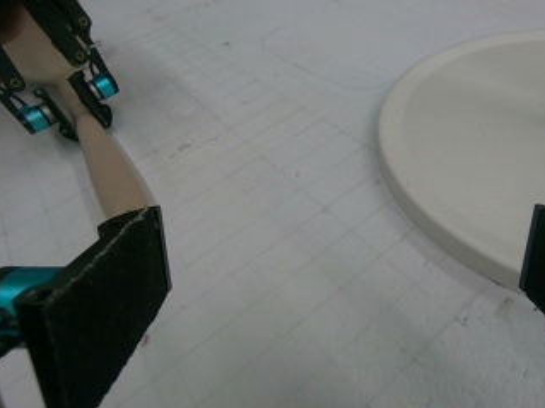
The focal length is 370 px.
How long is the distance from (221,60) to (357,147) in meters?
0.167

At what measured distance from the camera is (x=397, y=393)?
125 mm

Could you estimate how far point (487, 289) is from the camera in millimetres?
142

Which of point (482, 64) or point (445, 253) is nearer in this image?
point (445, 253)

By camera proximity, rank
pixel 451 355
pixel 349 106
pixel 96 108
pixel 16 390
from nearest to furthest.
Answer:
1. pixel 451 355
2. pixel 16 390
3. pixel 349 106
4. pixel 96 108

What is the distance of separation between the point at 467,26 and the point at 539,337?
0.827ft

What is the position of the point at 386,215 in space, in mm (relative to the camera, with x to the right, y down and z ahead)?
(56, 6, 176)

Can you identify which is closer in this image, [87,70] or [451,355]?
[451,355]

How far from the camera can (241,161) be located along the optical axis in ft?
0.737

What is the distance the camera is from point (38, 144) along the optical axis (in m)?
0.284

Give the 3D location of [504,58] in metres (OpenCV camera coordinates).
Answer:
(0.149, -0.093, 0.226)

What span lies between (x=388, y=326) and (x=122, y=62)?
334mm

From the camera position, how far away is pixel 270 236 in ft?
0.598

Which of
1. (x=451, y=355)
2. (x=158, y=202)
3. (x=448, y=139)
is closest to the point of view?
(x=451, y=355)

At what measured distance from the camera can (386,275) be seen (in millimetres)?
155

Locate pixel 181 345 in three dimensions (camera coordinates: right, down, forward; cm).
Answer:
(-3.7, 5.8, 15.4)

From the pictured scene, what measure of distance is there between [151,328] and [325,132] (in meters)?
0.145

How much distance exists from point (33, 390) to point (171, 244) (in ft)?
0.256

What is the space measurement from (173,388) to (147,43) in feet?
1.105

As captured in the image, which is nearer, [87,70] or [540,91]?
[540,91]

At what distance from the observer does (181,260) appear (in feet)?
0.602

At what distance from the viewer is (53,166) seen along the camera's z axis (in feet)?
0.852

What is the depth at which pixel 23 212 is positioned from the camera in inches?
9.15
